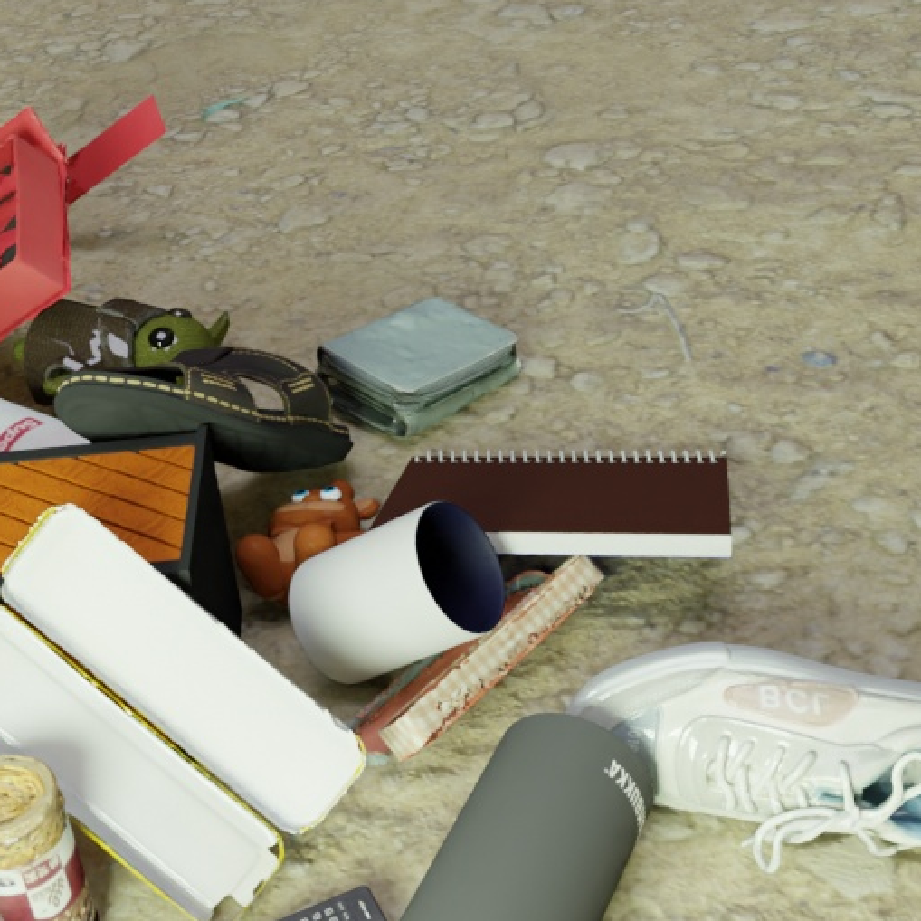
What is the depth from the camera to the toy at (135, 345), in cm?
125.9
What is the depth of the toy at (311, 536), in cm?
105.5
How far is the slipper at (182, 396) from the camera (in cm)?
106.3
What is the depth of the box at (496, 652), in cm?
95.3
